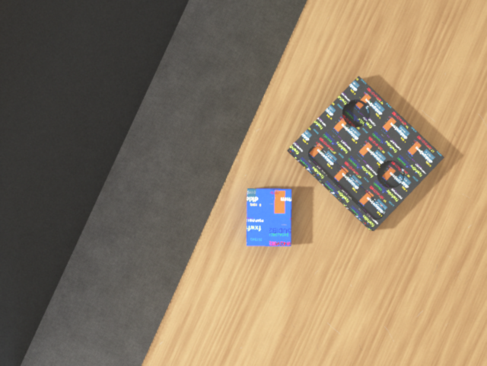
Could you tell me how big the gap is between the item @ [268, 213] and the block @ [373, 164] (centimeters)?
4.2 centimeters
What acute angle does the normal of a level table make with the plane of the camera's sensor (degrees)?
88°
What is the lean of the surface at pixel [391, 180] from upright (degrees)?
90°
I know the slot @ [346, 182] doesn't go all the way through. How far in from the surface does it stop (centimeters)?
0.8 centimeters
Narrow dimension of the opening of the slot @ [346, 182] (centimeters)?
2.6 centimeters
